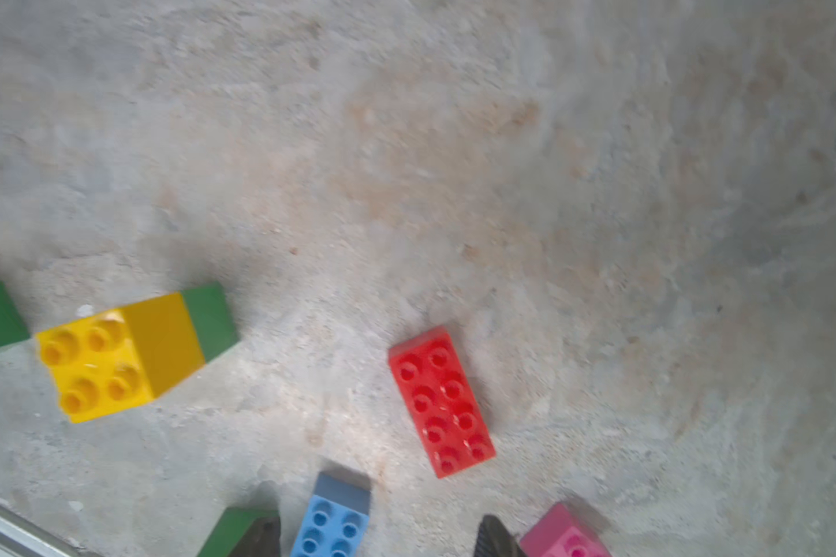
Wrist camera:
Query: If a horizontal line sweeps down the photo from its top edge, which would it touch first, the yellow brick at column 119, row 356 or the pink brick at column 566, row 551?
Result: the yellow brick
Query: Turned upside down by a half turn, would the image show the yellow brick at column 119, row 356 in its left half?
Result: no
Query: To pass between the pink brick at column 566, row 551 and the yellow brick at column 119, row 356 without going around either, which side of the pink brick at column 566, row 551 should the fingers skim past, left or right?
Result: left
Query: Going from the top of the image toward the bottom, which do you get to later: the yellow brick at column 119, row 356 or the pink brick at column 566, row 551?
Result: the pink brick
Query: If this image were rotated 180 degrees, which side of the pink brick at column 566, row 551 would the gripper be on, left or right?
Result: right
